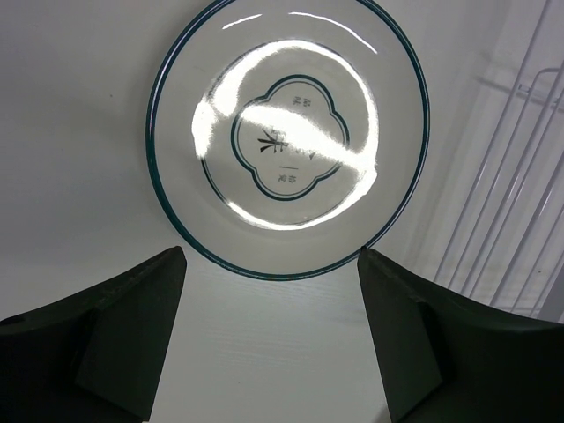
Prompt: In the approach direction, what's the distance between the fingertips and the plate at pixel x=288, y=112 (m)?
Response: 0.102 m

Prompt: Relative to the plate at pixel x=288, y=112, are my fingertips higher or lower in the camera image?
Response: lower

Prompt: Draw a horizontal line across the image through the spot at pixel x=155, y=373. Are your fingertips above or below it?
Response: above

